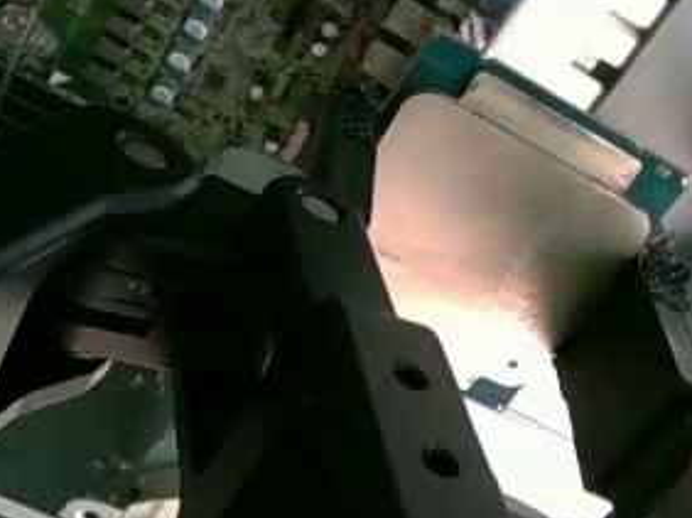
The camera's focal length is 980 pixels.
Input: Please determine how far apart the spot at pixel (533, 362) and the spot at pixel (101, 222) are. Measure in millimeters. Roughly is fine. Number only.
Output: 81
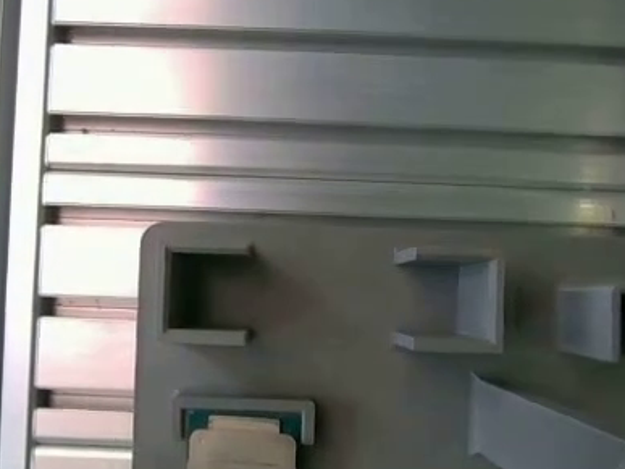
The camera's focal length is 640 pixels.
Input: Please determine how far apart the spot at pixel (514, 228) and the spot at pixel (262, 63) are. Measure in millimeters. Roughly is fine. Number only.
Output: 132
